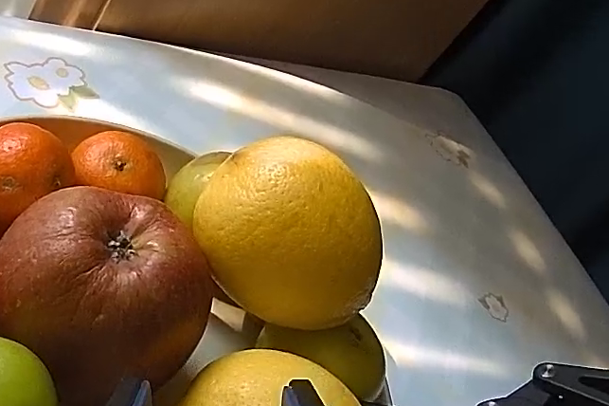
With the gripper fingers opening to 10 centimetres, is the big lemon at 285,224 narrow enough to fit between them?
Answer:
yes
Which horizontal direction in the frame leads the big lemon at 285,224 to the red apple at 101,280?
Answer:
left
